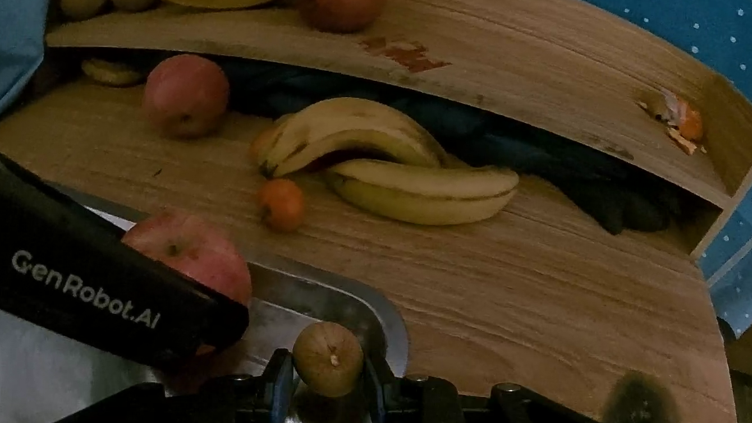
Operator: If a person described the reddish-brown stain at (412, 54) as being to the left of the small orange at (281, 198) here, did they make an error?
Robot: Yes
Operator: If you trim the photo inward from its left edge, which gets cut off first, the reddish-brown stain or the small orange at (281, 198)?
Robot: The small orange
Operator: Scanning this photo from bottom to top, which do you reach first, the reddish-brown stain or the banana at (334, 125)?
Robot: The banana
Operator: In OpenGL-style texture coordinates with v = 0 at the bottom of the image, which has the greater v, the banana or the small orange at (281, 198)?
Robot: The banana
